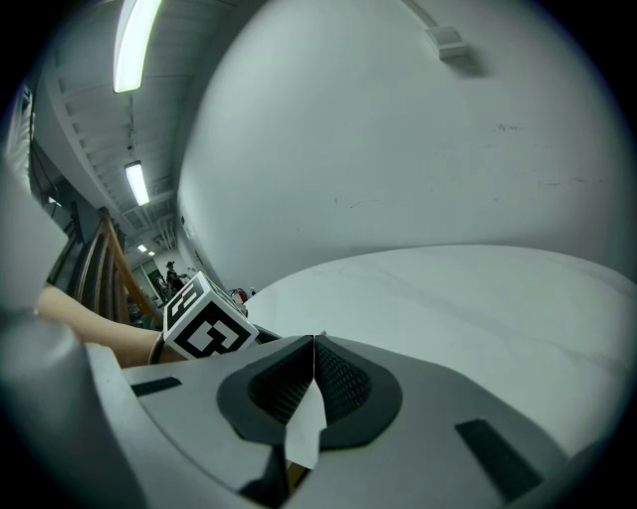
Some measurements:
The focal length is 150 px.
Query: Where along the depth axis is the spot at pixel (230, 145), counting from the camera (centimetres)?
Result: 69.7cm
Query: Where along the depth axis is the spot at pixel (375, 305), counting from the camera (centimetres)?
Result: 29.9cm
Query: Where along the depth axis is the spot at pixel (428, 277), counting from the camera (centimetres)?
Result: 30.4cm
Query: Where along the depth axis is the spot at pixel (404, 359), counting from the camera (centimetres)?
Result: 6.5cm
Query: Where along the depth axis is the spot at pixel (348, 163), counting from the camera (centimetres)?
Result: 43.9cm
